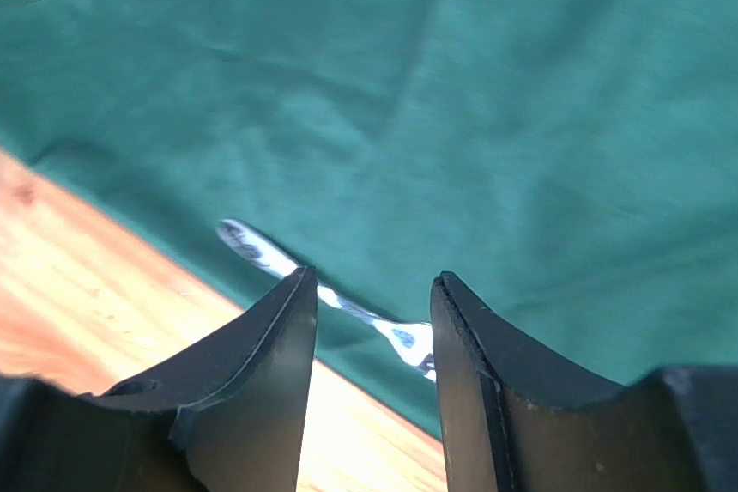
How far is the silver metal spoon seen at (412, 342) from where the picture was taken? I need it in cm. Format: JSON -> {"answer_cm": 25.3}
